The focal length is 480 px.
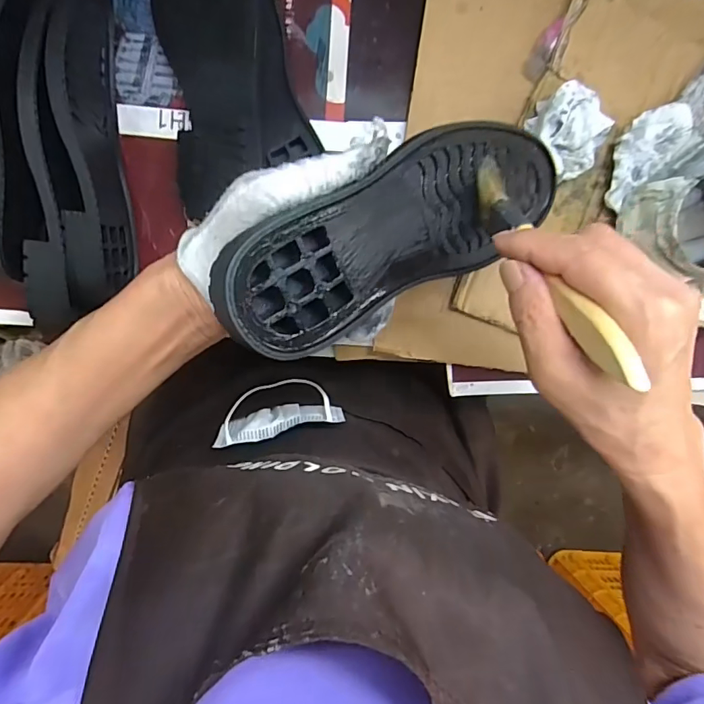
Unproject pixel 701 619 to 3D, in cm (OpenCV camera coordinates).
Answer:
(19.7, 15.0, 27.1)

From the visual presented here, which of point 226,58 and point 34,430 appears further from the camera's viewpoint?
point 226,58

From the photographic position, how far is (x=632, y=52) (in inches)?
14.51

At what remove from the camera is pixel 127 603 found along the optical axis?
173 mm

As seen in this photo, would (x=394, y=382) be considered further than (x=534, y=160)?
Yes

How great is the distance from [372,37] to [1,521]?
1.331 ft

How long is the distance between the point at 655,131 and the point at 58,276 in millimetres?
438

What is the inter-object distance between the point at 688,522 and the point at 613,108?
309 mm

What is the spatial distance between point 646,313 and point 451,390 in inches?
8.37

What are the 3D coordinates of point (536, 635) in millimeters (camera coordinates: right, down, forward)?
(70, 107, 183)

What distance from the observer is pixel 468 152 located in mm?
262

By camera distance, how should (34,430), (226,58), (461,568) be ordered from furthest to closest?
(226,58) → (34,430) → (461,568)

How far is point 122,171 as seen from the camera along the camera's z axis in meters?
0.36

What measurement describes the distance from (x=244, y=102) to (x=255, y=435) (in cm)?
23.0

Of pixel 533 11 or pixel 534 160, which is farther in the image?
pixel 533 11

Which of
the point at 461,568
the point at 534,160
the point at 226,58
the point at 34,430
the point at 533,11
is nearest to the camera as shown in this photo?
the point at 461,568

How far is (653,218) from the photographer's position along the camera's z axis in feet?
1.11

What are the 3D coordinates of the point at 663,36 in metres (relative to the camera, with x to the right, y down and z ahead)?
(0.241, -0.245, 0.373)

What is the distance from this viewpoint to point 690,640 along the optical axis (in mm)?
280

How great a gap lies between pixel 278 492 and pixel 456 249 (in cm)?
16.3

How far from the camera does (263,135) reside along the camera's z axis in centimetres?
34.2

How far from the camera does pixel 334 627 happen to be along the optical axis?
14.0cm

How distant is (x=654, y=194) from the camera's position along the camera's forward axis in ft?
1.11
